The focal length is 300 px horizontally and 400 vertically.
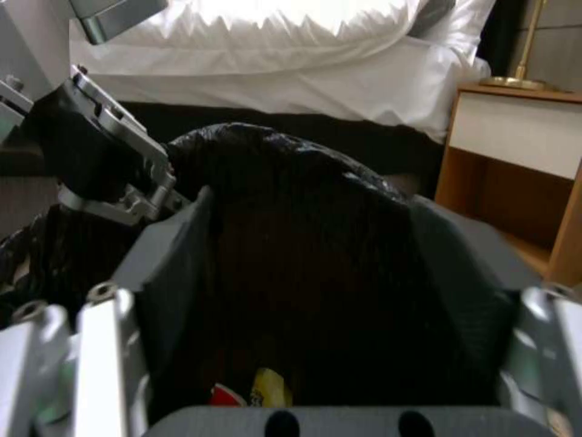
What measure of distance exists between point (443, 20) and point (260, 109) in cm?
80.5

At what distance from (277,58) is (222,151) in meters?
0.56

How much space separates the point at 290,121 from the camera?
2.593 feet

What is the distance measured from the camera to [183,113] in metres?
0.66

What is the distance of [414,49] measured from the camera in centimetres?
91.9

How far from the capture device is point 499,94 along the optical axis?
0.90 meters

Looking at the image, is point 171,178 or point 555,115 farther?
point 555,115

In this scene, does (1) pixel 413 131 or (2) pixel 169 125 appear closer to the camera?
(2) pixel 169 125

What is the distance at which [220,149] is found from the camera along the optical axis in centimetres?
18.2

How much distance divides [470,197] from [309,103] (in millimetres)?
836

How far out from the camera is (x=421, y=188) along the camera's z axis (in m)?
1.16

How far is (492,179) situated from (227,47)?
3.661 feet

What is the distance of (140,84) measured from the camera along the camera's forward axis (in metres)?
0.58

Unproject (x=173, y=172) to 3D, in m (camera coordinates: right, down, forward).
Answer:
(-0.075, -0.022, 0.189)

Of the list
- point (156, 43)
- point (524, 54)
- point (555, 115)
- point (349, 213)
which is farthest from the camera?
point (524, 54)

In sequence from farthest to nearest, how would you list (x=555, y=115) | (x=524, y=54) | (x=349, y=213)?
(x=524, y=54)
(x=555, y=115)
(x=349, y=213)

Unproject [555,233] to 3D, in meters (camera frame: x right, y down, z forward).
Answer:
(0.911, 0.039, 1.004)

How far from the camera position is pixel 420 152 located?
108.6 centimetres

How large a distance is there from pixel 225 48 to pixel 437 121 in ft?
2.46

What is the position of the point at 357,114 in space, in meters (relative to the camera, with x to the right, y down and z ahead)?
(0.192, -0.224, 0.847)

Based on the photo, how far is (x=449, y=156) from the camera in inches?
42.57

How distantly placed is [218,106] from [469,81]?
0.90m

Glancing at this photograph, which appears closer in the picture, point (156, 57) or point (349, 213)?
point (349, 213)
